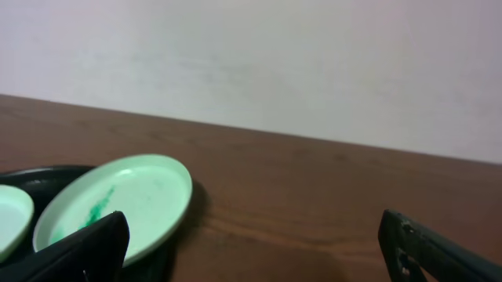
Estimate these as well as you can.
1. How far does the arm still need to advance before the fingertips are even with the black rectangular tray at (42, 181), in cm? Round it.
26 centimetres
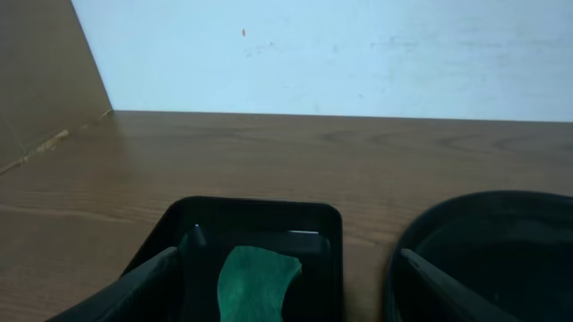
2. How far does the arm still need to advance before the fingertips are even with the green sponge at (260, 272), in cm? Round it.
11 centimetres
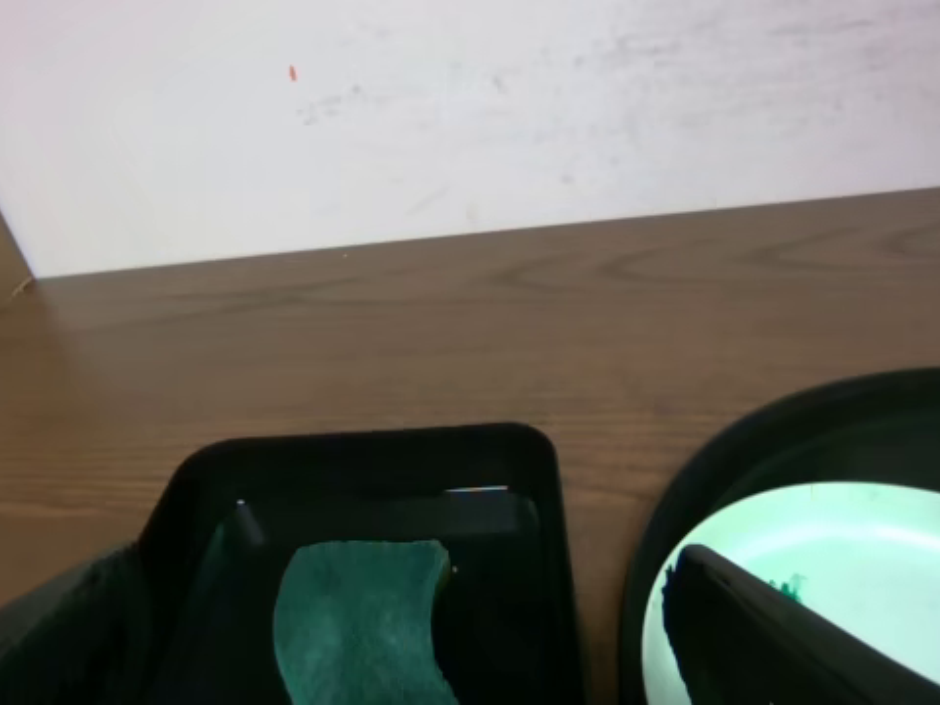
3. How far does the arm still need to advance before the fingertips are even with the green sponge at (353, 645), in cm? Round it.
9 centimetres
